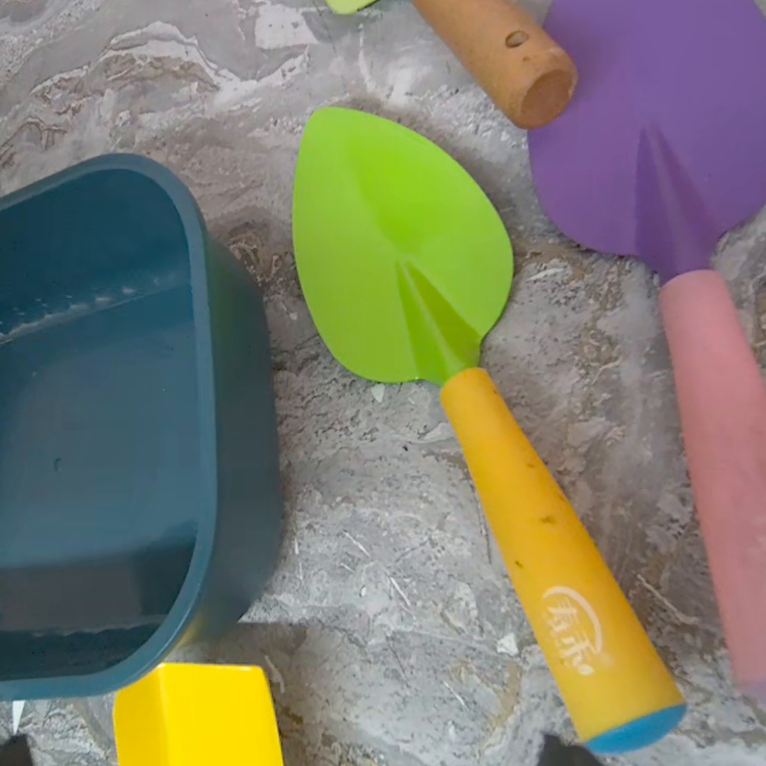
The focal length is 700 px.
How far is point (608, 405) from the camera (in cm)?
21.5
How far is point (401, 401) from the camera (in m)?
0.247
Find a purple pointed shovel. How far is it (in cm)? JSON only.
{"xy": [669, 148], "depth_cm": 21.4}
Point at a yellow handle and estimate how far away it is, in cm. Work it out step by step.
Location: (613, 681)
Endpoints: (510, 577), (593, 540)
Size in the image = √((593 − 510)² + (577 − 540)²) = 91 px
Real size ≈ 2.3 cm
Distance = focal length × real size / size in the image = 700 × 2.3 / 91 = 17.7 cm
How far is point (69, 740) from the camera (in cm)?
28.3
